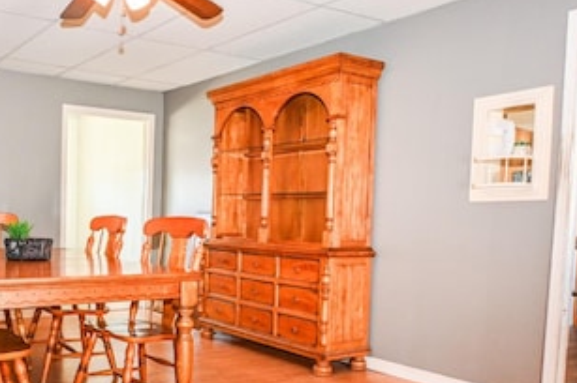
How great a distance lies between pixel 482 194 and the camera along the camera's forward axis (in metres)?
3.88

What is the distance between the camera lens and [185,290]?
278cm

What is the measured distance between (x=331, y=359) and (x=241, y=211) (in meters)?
1.63

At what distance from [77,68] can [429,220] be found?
137 inches

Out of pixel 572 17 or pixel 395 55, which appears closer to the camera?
pixel 572 17

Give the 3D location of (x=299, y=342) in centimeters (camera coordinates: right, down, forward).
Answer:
(7, 107, 416)

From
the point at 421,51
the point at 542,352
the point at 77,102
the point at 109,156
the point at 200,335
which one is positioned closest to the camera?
the point at 542,352

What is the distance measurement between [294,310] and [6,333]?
2114mm

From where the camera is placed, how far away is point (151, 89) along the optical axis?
21.3 feet

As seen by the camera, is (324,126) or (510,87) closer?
(510,87)

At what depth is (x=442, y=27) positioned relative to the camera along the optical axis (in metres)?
4.15

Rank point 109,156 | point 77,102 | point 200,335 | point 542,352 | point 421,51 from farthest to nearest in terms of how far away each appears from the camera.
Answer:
point 109,156, point 77,102, point 200,335, point 421,51, point 542,352

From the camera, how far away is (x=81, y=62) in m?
5.30

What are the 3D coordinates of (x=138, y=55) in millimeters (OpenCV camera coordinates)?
(-1309, -1174, 5082)

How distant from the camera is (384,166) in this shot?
4.42 meters

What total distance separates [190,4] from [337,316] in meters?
2.28

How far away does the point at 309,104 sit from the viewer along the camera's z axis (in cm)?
485

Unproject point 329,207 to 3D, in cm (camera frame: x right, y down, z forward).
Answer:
(26, 12, 418)

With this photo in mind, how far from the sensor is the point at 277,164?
4.93 m

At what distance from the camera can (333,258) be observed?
4.10m

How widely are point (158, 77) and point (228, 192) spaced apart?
5.27 feet

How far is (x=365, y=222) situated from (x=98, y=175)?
173 inches

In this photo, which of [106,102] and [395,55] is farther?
[106,102]
